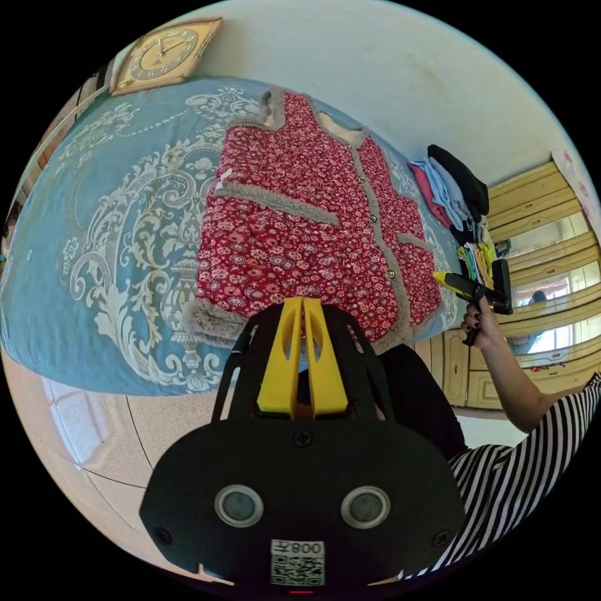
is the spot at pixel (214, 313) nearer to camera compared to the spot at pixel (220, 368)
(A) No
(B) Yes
(B)
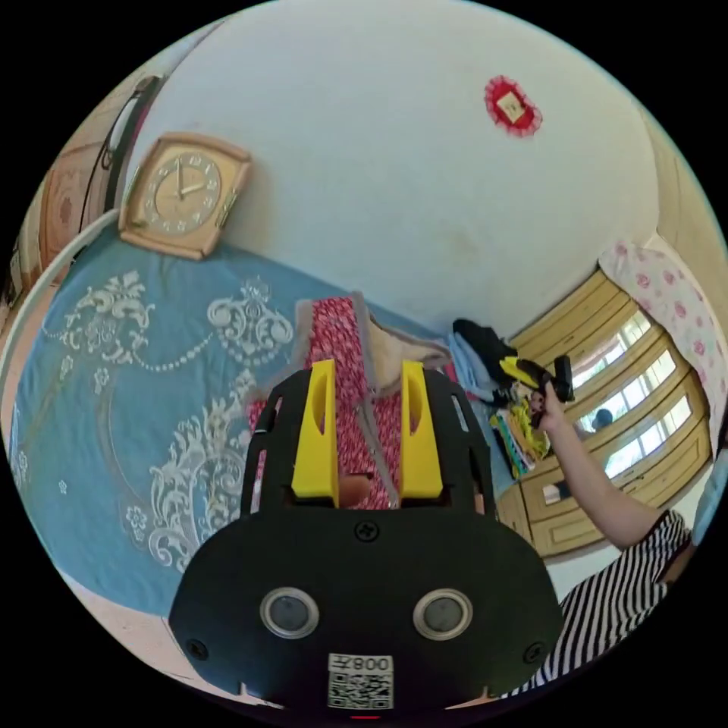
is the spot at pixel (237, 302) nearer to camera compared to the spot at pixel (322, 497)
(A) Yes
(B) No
(B)
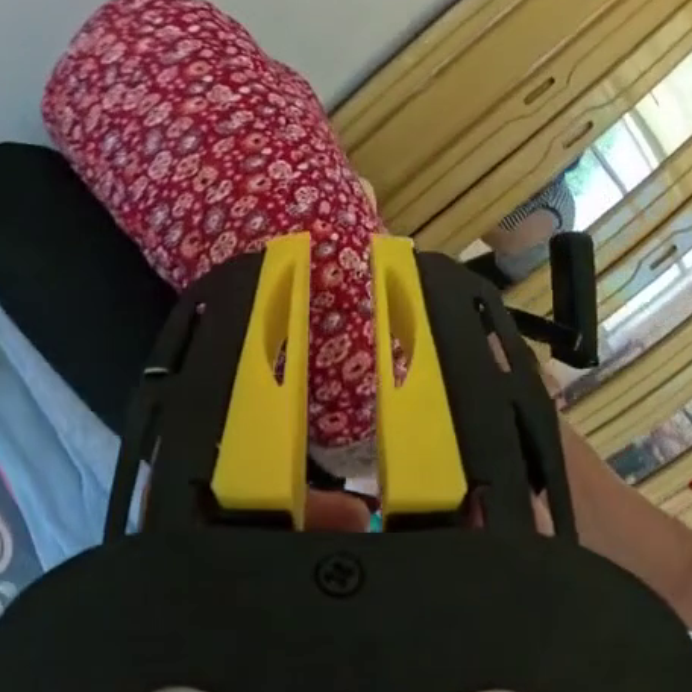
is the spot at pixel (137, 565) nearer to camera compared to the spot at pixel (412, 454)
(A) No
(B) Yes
(B)
